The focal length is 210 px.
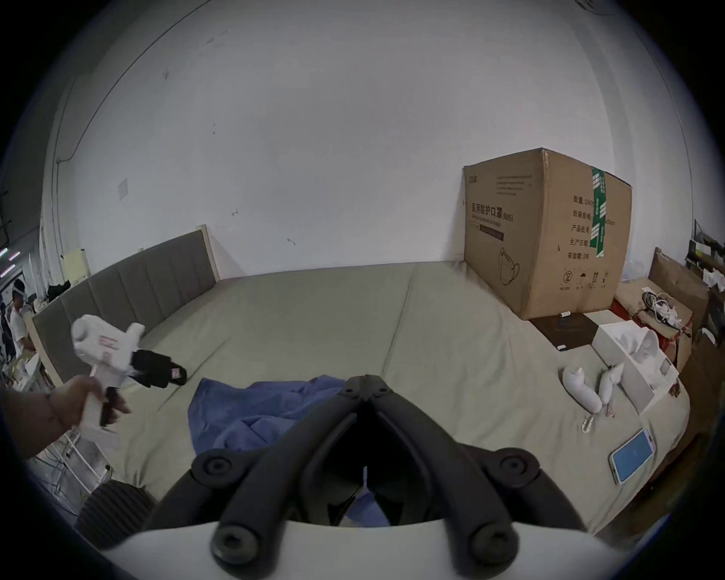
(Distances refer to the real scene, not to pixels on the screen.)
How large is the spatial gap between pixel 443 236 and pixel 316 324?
79.7cm

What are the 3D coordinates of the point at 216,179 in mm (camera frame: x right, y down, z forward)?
(-870, -662, 970)

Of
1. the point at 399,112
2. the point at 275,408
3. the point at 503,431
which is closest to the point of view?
the point at 503,431

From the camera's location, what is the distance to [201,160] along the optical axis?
915 millimetres

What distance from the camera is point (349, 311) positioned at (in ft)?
2.250

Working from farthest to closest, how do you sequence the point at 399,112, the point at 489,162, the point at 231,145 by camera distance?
the point at 231,145 > the point at 399,112 > the point at 489,162

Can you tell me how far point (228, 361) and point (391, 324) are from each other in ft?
1.526

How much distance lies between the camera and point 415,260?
1.118m

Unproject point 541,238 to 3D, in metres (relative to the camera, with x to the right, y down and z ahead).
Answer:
(0.478, -0.138, 0.432)

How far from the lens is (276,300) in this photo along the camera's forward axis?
32.40 inches

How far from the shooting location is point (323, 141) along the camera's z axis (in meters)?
0.886

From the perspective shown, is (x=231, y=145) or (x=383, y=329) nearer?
(x=383, y=329)

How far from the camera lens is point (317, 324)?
63.5cm

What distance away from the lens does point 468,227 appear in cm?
97.2

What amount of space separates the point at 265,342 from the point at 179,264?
0.837 m

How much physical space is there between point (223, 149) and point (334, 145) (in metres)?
0.675

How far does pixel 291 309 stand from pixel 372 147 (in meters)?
0.833

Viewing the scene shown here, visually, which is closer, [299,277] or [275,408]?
[275,408]

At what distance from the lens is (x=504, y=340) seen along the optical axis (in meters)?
0.465

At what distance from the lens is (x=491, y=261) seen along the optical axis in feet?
2.463

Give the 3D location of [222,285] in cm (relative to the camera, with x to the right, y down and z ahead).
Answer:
(-83.0, -2.8, 110.5)

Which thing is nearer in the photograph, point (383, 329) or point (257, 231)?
point (383, 329)

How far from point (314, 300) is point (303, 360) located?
1.080ft
